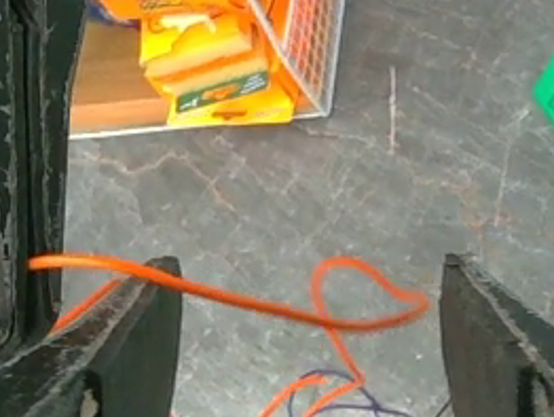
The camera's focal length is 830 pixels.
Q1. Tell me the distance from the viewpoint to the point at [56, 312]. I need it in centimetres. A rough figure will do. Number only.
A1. 14

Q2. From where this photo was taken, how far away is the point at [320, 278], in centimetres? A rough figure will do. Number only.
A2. 54

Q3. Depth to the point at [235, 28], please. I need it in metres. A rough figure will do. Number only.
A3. 0.51

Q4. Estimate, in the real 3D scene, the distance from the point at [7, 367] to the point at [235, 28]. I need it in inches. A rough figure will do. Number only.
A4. 17

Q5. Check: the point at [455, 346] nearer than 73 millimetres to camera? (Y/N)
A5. N

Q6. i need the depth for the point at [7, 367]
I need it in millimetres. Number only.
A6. 99

